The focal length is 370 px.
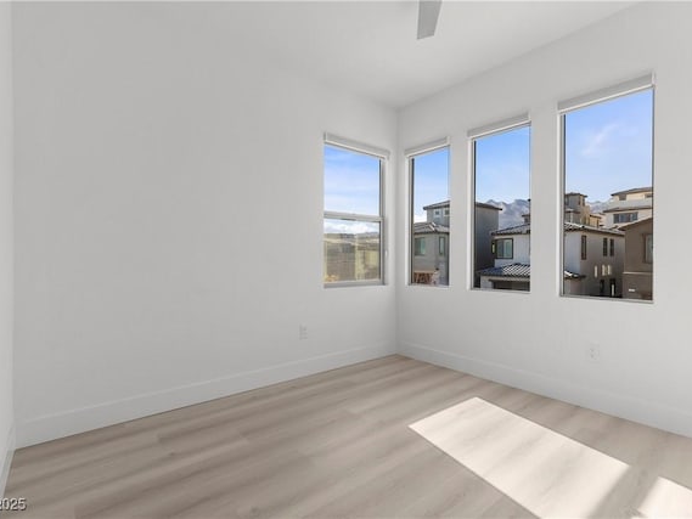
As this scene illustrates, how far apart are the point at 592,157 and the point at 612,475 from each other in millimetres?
2226

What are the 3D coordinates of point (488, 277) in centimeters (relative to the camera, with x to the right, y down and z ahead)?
(139, 18, 360)

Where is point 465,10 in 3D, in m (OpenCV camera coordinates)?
(0.86, -1.80, 2.66)

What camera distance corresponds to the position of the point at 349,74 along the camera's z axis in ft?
11.8

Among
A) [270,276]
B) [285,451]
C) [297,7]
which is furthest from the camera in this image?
[270,276]

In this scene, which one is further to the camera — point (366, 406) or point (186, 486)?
point (366, 406)

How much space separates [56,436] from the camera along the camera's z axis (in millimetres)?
2324

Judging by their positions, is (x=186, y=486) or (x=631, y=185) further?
(x=631, y=185)

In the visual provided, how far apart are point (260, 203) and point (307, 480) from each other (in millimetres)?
2230

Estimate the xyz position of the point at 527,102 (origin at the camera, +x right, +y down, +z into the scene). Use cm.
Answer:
(159, -137, 322)

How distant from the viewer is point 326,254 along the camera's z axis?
152 inches

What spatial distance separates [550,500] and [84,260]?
2990 mm

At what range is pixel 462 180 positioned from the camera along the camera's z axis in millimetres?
3741

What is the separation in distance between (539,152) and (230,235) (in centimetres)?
272

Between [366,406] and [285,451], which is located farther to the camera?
[366,406]

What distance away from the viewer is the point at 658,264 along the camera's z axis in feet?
8.21

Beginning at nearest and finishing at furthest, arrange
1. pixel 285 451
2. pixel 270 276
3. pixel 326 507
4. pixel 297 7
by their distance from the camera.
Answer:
pixel 326 507, pixel 285 451, pixel 297 7, pixel 270 276

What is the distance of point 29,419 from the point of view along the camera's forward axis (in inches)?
88.4

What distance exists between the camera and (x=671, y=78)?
244cm

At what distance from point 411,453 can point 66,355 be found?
225cm

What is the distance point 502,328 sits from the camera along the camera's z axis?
339cm

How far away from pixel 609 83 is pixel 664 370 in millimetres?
2081

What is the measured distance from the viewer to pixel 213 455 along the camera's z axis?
7.00 feet
